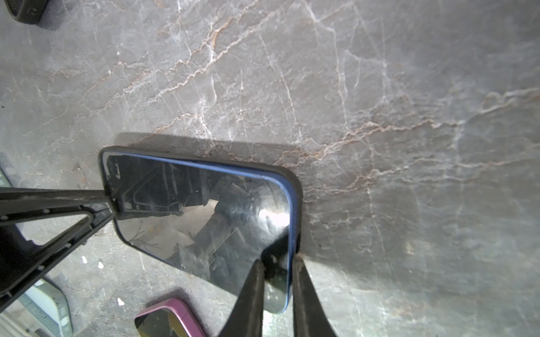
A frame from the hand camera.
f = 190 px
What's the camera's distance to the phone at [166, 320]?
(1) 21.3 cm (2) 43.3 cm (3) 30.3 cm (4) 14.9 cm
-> (4) 14.9 cm
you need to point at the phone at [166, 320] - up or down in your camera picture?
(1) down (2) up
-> (1) down
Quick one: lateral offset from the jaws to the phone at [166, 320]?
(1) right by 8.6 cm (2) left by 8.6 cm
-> (2) left by 8.6 cm
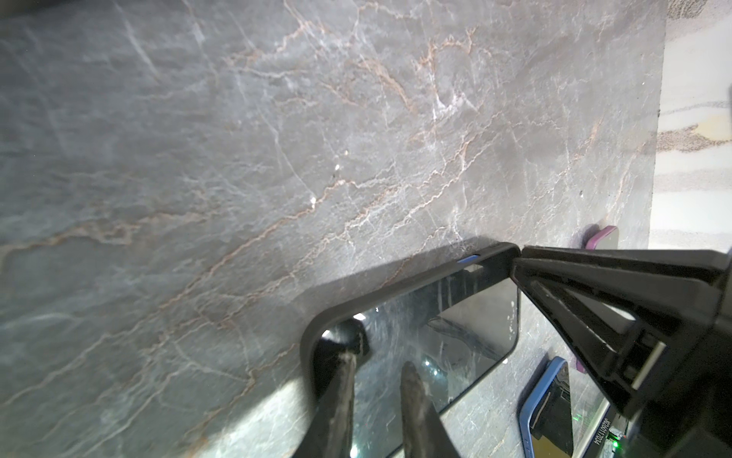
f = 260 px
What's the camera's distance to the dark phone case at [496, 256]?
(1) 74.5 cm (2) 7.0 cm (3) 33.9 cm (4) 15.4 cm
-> (4) 15.4 cm
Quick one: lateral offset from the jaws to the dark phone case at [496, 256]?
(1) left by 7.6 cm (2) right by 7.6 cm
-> (2) right by 7.6 cm
